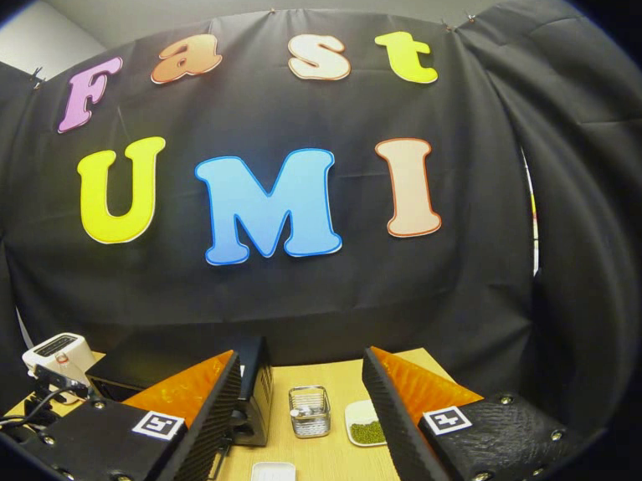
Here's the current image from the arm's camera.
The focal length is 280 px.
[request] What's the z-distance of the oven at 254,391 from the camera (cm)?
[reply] 36.3 cm
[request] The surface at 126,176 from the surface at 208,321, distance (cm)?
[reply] 50.1 cm
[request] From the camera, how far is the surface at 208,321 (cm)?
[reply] 64.1 cm
